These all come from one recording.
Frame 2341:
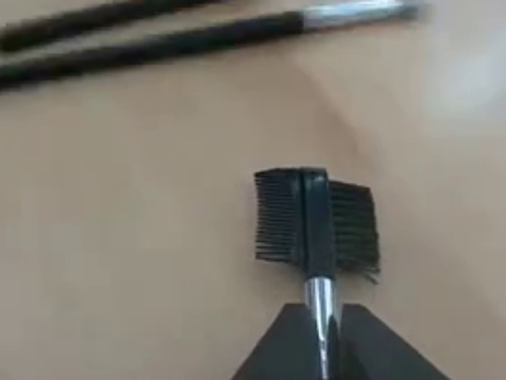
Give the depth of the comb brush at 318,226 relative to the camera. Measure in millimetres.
123
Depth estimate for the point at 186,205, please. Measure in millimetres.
134
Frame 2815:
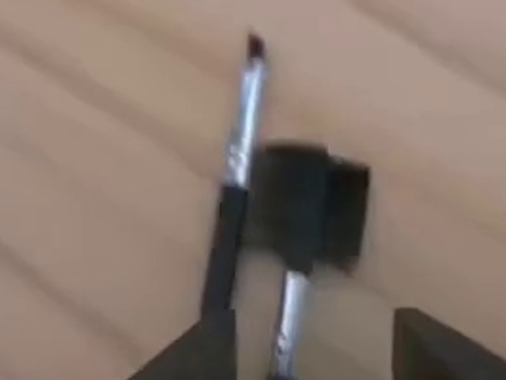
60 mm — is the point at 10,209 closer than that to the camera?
No
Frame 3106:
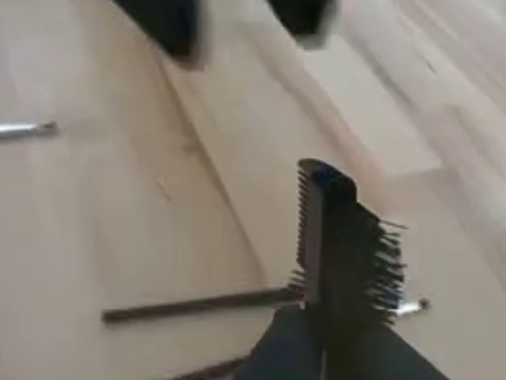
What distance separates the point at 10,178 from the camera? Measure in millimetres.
320
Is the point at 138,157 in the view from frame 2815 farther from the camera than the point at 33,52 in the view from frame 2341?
No
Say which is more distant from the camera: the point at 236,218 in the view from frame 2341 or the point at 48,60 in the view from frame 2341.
point at 48,60 in the view from frame 2341
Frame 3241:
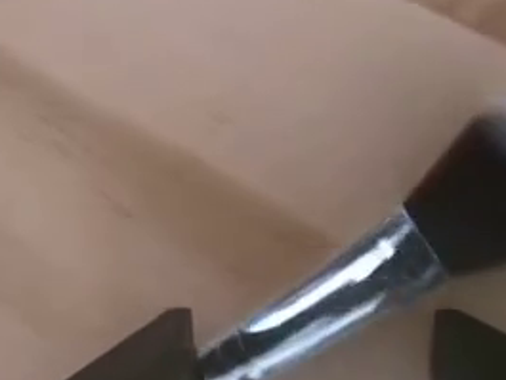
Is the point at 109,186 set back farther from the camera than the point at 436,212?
Yes
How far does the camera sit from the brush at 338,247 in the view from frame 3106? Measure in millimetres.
106
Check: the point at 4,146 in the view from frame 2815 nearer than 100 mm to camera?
No
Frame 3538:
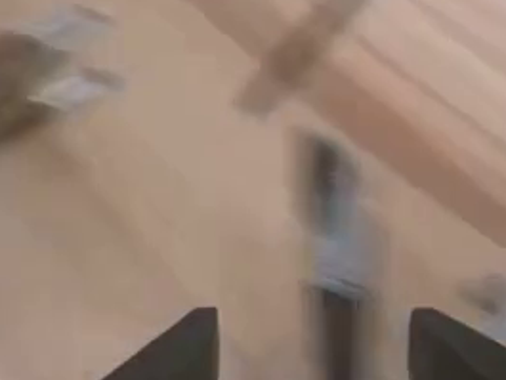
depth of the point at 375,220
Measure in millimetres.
300
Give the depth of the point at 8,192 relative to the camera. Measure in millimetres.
331
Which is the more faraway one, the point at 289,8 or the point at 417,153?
point at 289,8
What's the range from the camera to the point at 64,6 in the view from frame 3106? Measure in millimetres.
445
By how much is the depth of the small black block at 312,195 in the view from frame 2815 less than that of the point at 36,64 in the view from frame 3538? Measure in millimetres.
236
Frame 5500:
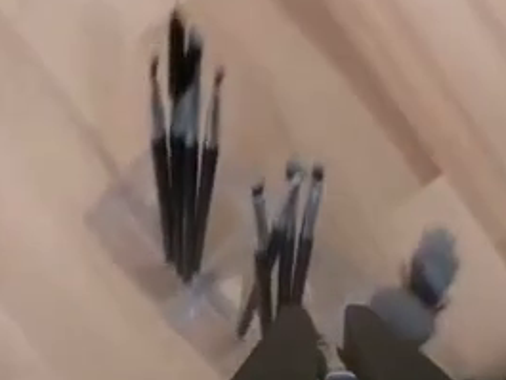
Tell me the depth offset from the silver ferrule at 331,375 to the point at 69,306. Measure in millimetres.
241
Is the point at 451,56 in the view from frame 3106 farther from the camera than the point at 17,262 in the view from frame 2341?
Yes
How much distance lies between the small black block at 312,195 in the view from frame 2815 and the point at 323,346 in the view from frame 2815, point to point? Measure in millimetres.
31
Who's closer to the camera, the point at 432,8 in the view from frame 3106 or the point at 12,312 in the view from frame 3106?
point at 12,312 in the view from frame 3106
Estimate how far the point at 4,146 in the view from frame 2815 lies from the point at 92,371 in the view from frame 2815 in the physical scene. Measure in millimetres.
55
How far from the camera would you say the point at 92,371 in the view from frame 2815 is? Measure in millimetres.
124
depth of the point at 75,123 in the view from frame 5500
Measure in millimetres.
325
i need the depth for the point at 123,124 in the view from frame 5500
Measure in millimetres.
326
